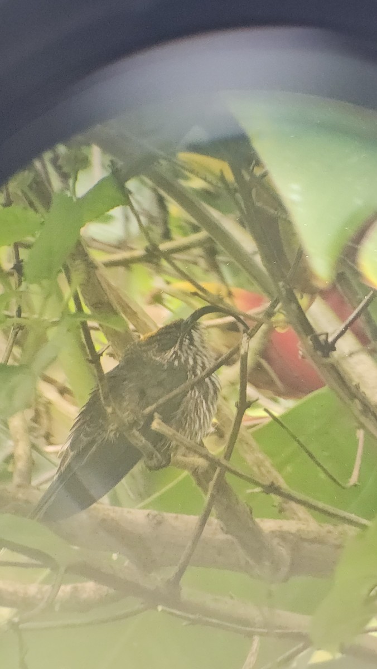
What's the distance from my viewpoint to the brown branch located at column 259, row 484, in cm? 31.3
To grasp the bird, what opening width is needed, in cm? 4.1
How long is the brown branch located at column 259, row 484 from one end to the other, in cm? 10.3
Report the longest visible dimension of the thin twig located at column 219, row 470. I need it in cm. 11.3
